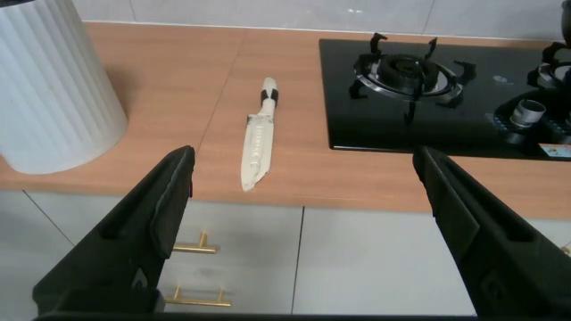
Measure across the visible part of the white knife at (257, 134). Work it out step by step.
True span ≈ 3.9 cm
Opposite edges: (245, 133), (273, 136)
Apparent span = √((273 - 245)² + (136 - 133)²) = 28 px
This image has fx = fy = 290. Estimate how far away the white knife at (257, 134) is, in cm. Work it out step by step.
Depth = focal length × true span / apparent span = 290 × 3.9 / 28 = 40.4 cm
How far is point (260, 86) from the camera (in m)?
0.498
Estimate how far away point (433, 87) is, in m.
0.523
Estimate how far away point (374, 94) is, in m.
0.497
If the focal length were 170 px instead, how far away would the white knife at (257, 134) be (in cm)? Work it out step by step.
Depth = focal length × true span / apparent span = 170 × 3.9 / 28 = 23.7 cm
